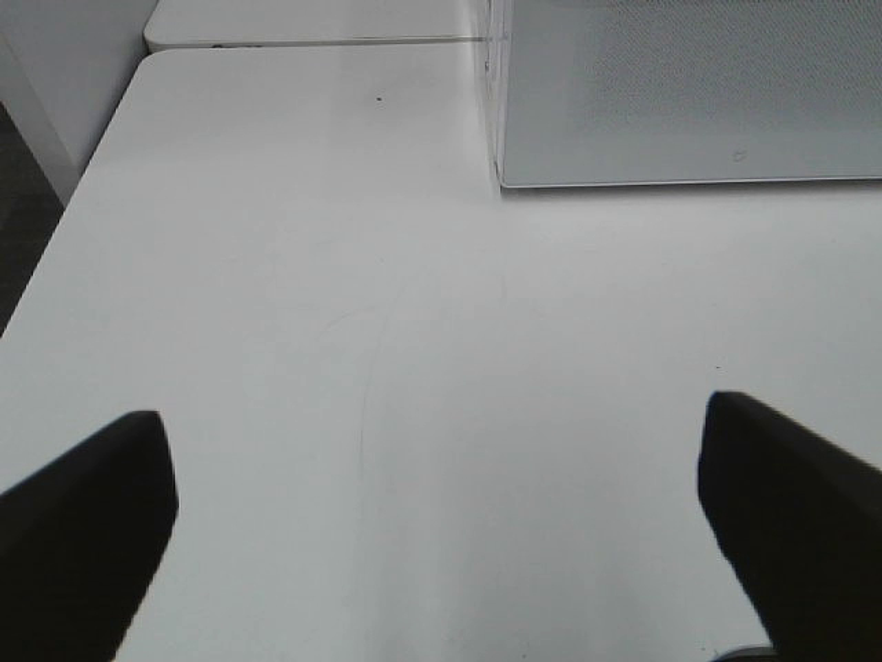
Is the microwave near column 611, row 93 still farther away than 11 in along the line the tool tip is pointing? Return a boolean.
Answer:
true
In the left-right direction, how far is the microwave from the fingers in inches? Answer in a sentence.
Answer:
The TCP must translate sideways to align with the microwave, by 4.8 in right.
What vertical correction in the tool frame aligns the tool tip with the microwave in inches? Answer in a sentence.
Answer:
To bring the jaws onto the microwave vertically in the wrist view, the gripper should travel 1.6 in up.
